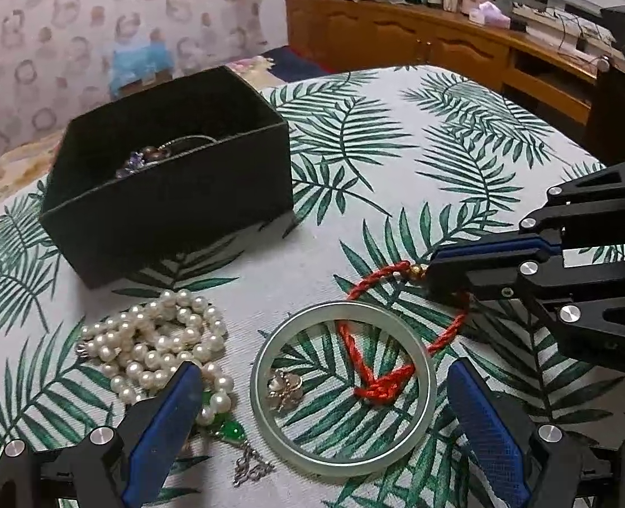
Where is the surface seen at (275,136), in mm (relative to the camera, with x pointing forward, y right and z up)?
(155, -18, 56)

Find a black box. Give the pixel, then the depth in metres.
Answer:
(170, 204), 0.153 metres

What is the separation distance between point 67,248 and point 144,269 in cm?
4.6

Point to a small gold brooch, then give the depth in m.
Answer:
(284, 389), 0.124 m

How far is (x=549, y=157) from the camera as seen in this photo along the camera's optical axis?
24.5 centimetres

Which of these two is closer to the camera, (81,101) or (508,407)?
(508,407)

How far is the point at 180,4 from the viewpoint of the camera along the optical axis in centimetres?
146.5

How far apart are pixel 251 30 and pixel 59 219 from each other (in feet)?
7.070

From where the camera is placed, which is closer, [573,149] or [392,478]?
[392,478]

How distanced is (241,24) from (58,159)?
6.780 feet

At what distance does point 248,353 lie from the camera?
0.451 ft

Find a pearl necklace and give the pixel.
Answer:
(160,331)

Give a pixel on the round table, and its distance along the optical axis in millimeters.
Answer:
(438, 124), 269 millimeters

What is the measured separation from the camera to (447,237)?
0.589ft

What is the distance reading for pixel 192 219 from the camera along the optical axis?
16.5cm

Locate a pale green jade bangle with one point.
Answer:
(416, 428)

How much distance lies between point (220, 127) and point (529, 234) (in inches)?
8.92

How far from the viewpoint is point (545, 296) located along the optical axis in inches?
3.91

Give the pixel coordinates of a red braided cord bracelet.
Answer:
[383,384]

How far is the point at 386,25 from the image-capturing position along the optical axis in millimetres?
1307

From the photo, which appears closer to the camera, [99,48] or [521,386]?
[521,386]

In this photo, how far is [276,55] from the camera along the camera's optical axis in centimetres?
129.5

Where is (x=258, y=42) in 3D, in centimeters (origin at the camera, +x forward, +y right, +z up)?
(184.5, -34.9, 132.9)
